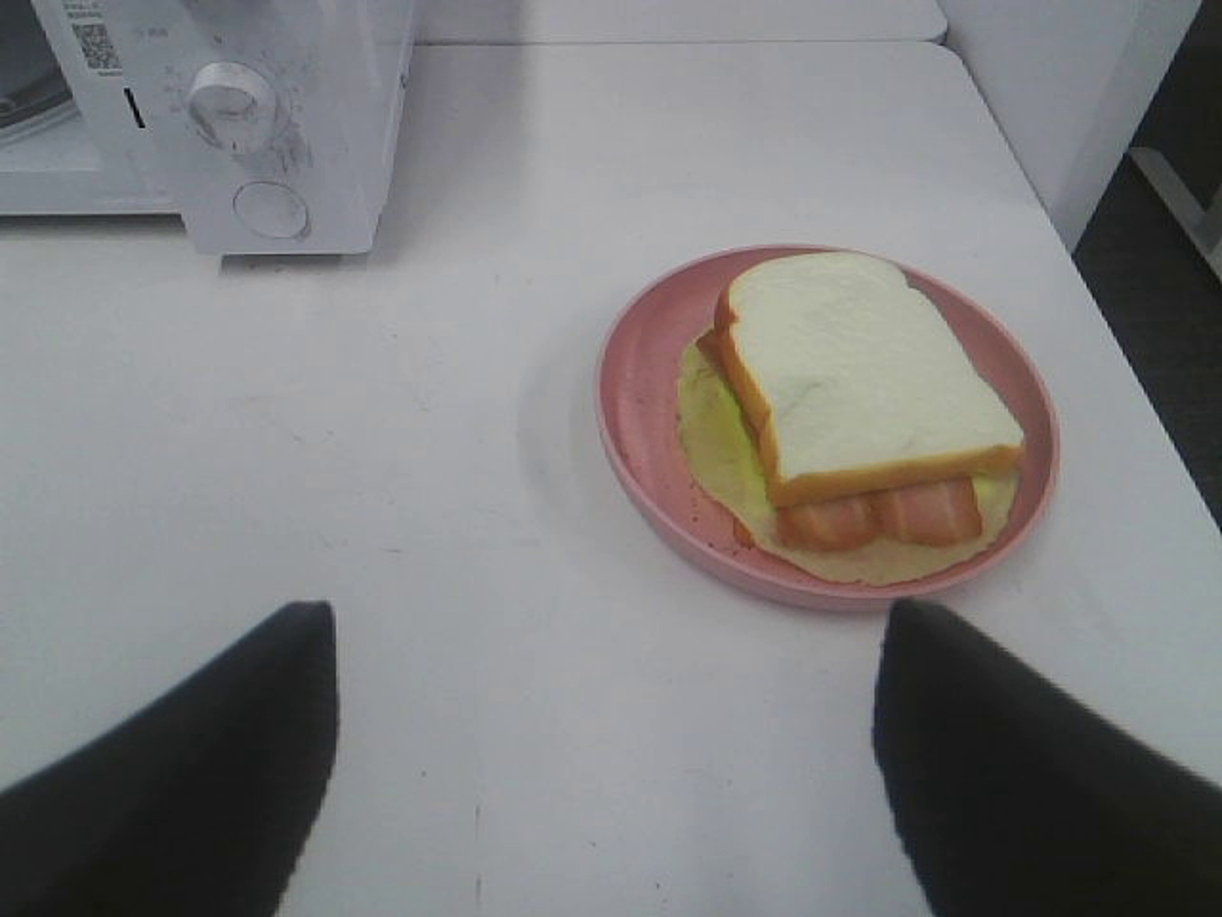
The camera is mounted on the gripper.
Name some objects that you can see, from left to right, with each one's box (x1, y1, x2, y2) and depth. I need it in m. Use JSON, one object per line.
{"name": "pink plate", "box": [598, 246, 1060, 609], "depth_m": 0.471}
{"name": "sandwich", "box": [680, 252, 1023, 585], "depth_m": 0.404}

